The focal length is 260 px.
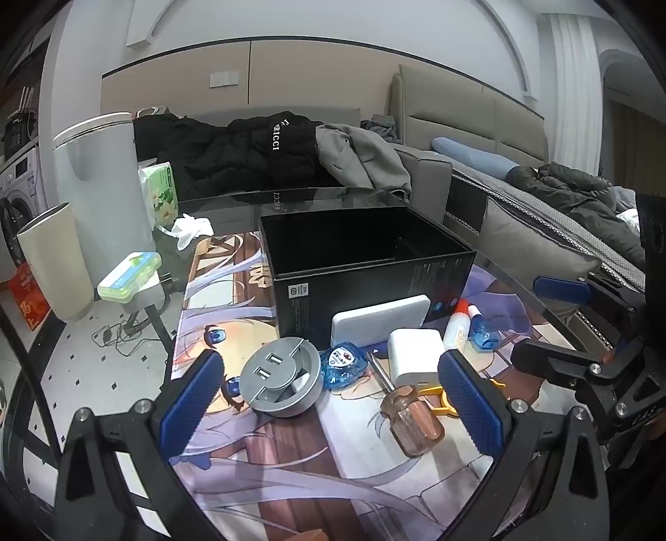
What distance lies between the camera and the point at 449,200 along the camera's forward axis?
109.8 centimetres

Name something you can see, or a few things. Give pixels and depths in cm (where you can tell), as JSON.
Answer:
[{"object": "white power bank", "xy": [381, 320], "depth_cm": 19.4}, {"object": "crumpled tissue", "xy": [189, 229], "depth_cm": 36.0}, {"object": "grey round USB hub", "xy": [281, 380], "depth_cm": 14.5}, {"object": "white charger", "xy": [416, 356], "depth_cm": 16.6}, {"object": "open black box", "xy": [366, 266]}, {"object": "tissue pack", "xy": [160, 195], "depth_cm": 37.0}]

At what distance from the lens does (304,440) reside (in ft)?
0.447

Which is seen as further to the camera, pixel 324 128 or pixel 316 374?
pixel 324 128

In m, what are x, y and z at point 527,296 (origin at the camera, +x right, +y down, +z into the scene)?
(0.272, 0.028, 0.279)

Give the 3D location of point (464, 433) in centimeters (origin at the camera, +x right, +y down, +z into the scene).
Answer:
(9.2, 10.9, 13.6)

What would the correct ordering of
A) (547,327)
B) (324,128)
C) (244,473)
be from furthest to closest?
1. (324,128)
2. (547,327)
3. (244,473)

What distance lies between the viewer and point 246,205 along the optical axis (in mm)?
513

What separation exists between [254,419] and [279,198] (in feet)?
1.635

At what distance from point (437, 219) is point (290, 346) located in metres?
1.037

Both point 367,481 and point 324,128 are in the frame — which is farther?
point 324,128

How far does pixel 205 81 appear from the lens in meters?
1.021

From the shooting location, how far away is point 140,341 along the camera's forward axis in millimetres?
187

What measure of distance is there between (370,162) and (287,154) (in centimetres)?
33.5

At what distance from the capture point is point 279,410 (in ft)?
0.424

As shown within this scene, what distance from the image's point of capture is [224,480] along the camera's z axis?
105mm

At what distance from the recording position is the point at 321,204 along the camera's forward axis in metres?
0.526

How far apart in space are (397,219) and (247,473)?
0.960 feet
